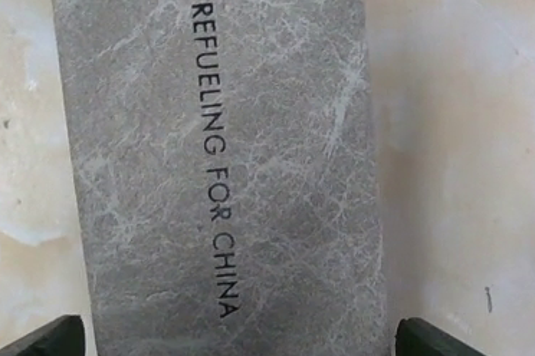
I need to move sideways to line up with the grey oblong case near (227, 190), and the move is 0.2 cm to the left.
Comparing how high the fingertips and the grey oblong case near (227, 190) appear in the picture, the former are lower.
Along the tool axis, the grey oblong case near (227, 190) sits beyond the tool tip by 0.6 cm.
